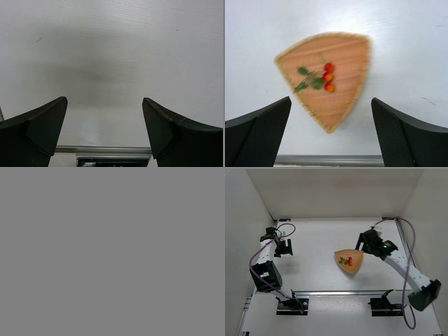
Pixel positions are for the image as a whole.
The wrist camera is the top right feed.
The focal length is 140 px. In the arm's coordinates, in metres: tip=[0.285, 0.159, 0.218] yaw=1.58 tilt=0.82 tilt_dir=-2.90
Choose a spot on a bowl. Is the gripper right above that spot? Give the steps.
Bowl: at (329, 104)
Where the gripper would land: (353, 85)
Offset right in the picture ≈ -0.058 m
Offset up in the picture ≈ -0.050 m
Picture right, in the arm's axes = (cos(yaw), sin(yaw)) = (cos(1.58), sin(1.58)) = (-0.009, 1.000)
Picture up, in the arm's axes = (-sin(yaw), cos(yaw)) = (-1.000, -0.009)
Move = offset right * picture right + offset up * picture up = -0.058 * (-0.009, 1.000) + (-0.050) * (-1.000, -0.009) = (0.051, -0.058) m
New position = tip + move = (0.285, 0.159) + (0.051, -0.058) = (0.336, 0.101) m
Length of the move = sqrt(0.051^2 + (-0.058)^2) = 0.077 m
Lined up (within 0.02 m)? 0.077 >= 0.02, so no
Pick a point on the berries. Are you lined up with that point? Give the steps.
Berries: at (327, 77)
Where the gripper would land: (353, 85)
Offset right in the picture ≈ -0.065 m
Offset up in the picture ≈ 0.020 m
Picture right, in the arm's axes = (cos(yaw), sin(yaw)) = (cos(1.58), sin(1.58)) = (-0.009, 1.000)
Picture up, in the arm's axes = (-sin(yaw), cos(yaw)) = (-1.000, -0.009)
Move = offset right * picture right + offset up * picture up = -0.065 * (-0.009, 1.000) + 0.020 * (-1.000, -0.009) = (-0.019, -0.065) m
New position = tip + move = (0.285, 0.159) + (-0.019, -0.065) = (0.266, 0.094) m
Length of the move = sqrt((-0.019)^2 + (-0.065)^2) = 0.068 m
Lined up (within 0.02 m)? 0.068 >= 0.02, so no
